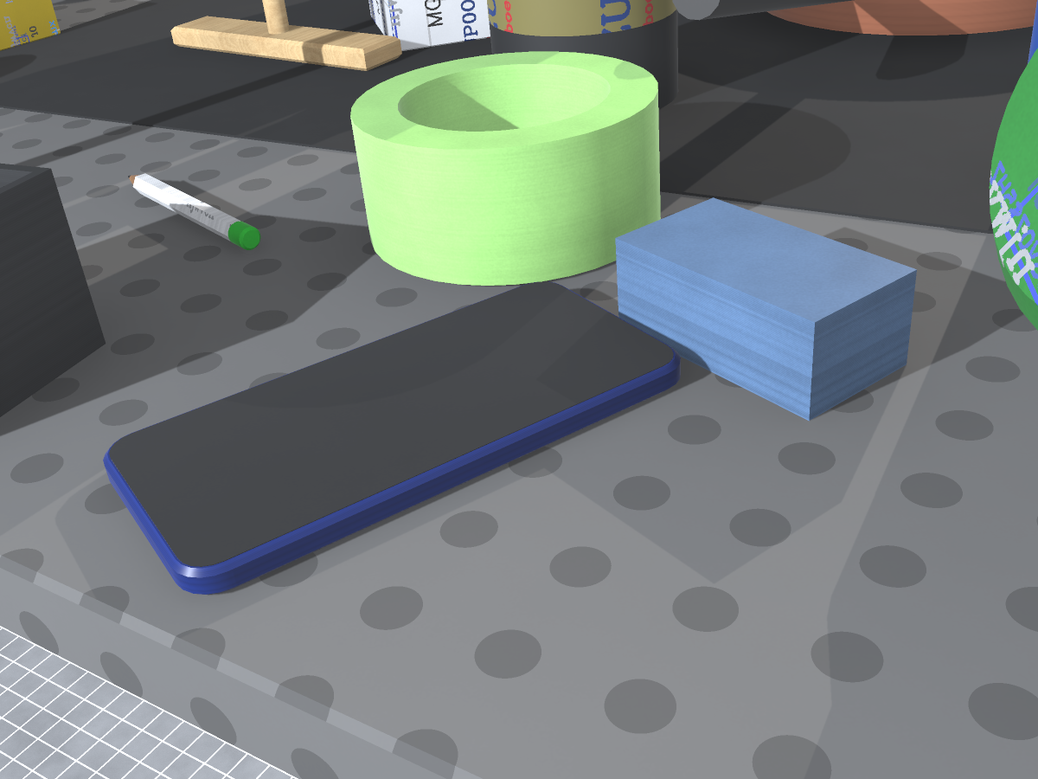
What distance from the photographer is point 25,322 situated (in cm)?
34.4

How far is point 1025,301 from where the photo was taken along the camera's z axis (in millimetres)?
198

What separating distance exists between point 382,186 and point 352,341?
0.060 m

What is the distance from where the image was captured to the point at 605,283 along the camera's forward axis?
0.382 m

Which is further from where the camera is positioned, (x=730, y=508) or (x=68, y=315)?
(x=68, y=315)

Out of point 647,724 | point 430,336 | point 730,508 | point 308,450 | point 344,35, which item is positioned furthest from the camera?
point 344,35

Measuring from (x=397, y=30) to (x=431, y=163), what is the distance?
0.308 metres

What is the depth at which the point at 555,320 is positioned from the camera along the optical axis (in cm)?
34.5

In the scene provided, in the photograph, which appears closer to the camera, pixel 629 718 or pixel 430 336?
pixel 629 718

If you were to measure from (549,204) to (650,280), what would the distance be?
54 millimetres

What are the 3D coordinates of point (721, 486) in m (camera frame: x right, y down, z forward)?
(0.050, 0.024, 0.282)

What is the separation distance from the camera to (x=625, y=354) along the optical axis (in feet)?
1.065

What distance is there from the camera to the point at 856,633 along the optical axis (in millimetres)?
236

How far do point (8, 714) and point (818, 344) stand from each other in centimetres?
101.2

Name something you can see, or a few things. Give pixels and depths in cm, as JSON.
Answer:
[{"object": "pencil", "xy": [197, 211], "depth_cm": 44.9}, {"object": "phone", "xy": [377, 431], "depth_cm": 30.1}]

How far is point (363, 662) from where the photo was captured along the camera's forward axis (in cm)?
24.1

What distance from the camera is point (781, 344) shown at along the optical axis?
11.83 inches

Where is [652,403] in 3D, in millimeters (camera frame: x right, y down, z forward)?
(37, 4, 317)
